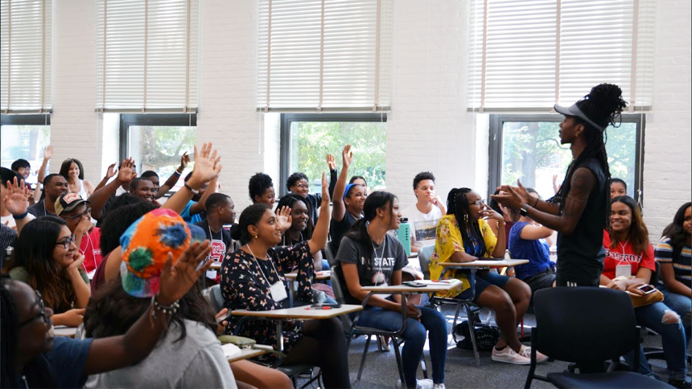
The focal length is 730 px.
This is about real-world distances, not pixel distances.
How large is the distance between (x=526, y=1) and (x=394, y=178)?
6.52ft

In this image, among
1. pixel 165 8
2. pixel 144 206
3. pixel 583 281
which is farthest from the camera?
pixel 165 8

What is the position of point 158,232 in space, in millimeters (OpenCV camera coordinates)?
(-387, 79, 1497)

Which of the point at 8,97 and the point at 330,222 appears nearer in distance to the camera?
the point at 330,222

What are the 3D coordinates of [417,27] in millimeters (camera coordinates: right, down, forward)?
(663, -1546, 6715)

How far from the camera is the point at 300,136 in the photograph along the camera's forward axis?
302 inches

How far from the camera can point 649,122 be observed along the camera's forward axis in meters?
5.91

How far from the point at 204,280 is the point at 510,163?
3.51 m

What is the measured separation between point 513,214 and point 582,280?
279 centimetres

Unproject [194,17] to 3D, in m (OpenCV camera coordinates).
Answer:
(-1.63, -1.92, 7.84)

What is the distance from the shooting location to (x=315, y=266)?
5035 mm

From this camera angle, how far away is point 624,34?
19.6 feet

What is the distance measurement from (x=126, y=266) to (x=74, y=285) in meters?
1.56

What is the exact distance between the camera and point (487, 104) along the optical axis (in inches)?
258

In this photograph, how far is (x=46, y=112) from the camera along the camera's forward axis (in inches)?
344

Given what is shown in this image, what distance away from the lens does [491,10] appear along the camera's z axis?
6.48 metres

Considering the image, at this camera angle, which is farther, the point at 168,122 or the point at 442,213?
the point at 168,122

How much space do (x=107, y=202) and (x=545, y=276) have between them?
3.40 metres

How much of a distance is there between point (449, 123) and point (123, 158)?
157 inches

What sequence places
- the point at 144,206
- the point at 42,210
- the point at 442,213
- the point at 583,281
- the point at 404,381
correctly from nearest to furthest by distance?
the point at 144,206, the point at 583,281, the point at 404,381, the point at 42,210, the point at 442,213

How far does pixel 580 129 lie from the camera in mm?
3250

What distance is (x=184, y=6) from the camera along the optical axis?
7.89 metres

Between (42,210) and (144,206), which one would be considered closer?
(144,206)
